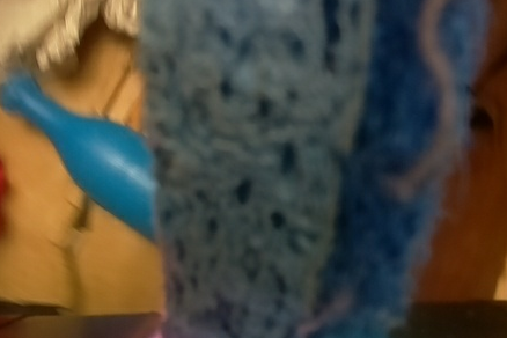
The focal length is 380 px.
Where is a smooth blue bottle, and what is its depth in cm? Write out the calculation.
Position in the image: (108, 159)
Edge pixels: (68, 171), (115, 124)
Apparent size = sqrt((115 - 68)^2 + (171 - 124)^2) = 66 px
True size: about 2.8 cm
Depth = focal length * true size / apparent size = 380 * 2.8 / 66 = 16.1 cm
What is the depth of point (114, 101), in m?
0.182
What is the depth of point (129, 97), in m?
0.183
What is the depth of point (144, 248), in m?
0.182
